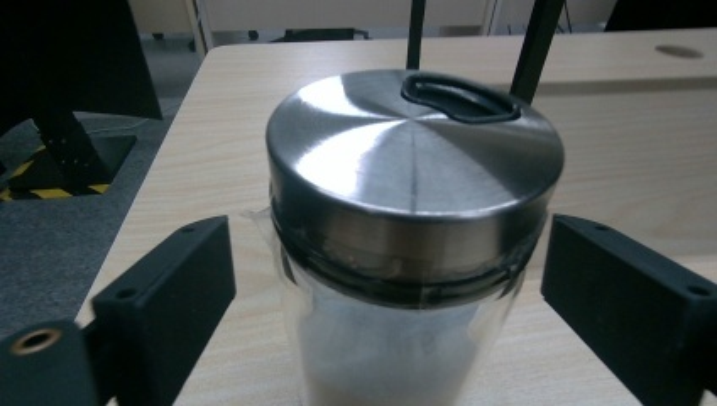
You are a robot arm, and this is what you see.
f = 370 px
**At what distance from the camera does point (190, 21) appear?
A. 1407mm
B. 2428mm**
A. 1407mm

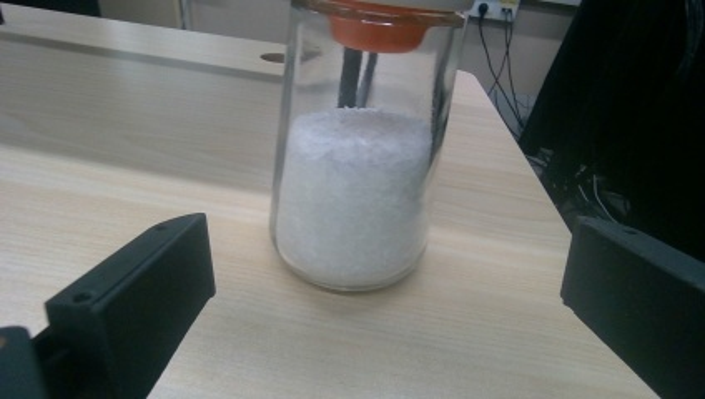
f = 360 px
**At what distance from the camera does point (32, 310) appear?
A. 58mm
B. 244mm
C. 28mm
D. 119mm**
D. 119mm

